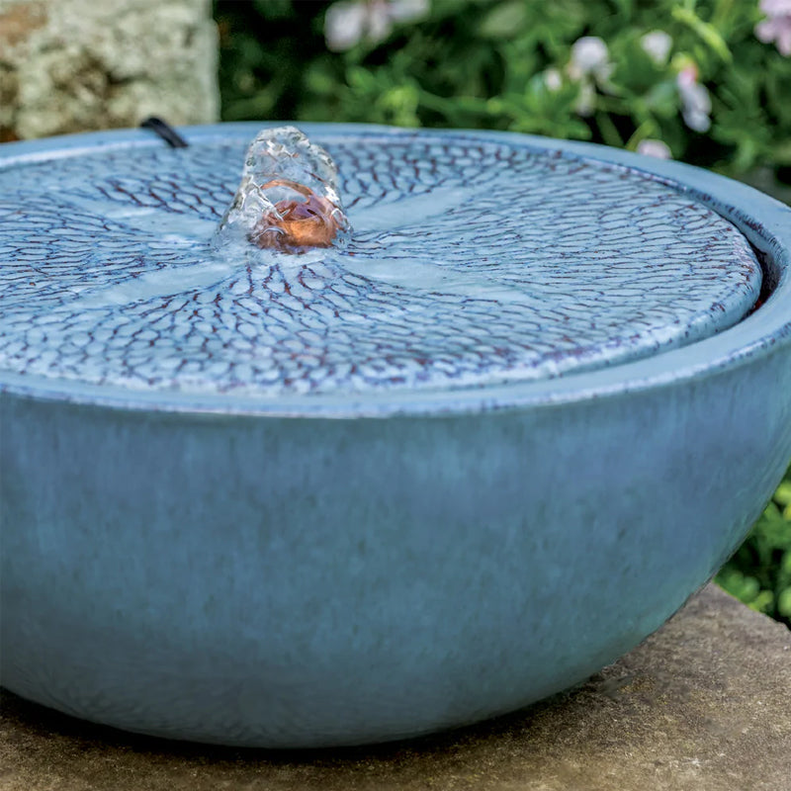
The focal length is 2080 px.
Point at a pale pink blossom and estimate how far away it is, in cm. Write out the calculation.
Location: (693, 99)
Edges: (685, 66), (702, 131)
Size in the image = √((702 − 685)² + (131 − 66)²) = 67 px
Real size ≈ 4.2 cm
Depth = focal length × real size / size in the image = 2080 × 4.2 / 67 = 130.4 cm
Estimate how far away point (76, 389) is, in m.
0.74
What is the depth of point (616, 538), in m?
0.77
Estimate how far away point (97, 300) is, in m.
0.81
